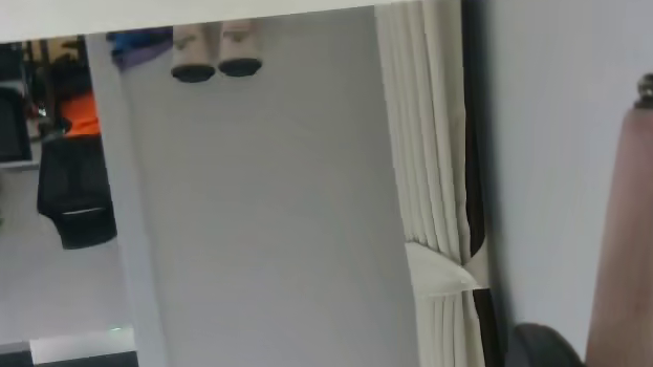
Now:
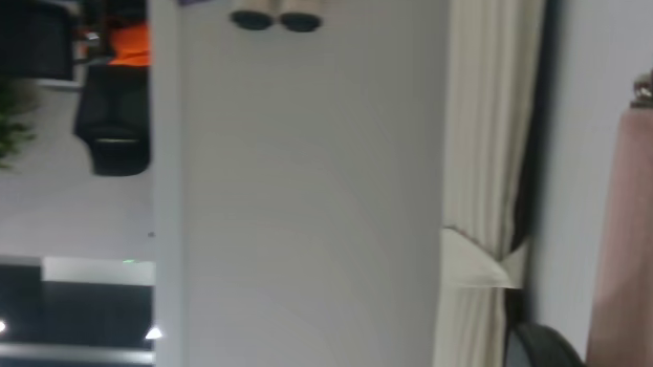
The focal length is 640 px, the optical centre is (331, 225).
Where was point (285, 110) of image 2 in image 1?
[238, 154]
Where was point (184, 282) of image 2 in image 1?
[165, 338]
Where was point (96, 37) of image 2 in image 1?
[46, 112]
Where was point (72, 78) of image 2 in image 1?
[30, 156]
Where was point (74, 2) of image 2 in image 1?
[21, 81]
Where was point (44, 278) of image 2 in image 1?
[33, 363]
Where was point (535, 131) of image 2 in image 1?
[476, 136]
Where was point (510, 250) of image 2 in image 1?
[471, 252]
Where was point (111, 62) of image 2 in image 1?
[66, 134]
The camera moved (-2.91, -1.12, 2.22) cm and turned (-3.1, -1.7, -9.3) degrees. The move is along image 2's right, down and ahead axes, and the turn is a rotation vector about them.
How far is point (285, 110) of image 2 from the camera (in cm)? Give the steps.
Same point in image 1: (238, 154)
Lens distortion: small
Corrected for the turn = (238, 154) rotated by (3.1, 1.7, 9.3) degrees = (272, 106)
Shift in x = 272 − 285 = -13 px
Pixels from centre = 272 − 331 = -59 px
Depth = (focal length × move right − pixels from centre × move ahead) ÷ shift = (640 × (-2.91) − (-59) × 2.22) ÷ (-13) = (-1862.4 − (-130.98)) ÷ (-13) = -1731.42 ÷ (-13) = 133.2 cm
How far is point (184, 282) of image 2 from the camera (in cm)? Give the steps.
Same point in image 1: (165, 338)
Lens distortion: small
Corrected for the turn = (165, 338) rotated by (3.1, 1.7, 9.3) degrees = (173, 276)
Shift in x = 173 − 184 = -11 px
Pixels from centre = 173 − 331 = -158 px
Depth = (focal length × move right − pixels from centre × move ahead) ÷ shift = (640 × (-2.91) − (-158) × 2.22) ÷ (-11) = (-1862.4 − (-350.76)) ÷ (-11) = -1511.64 ÷ (-11) = 137.4 cm
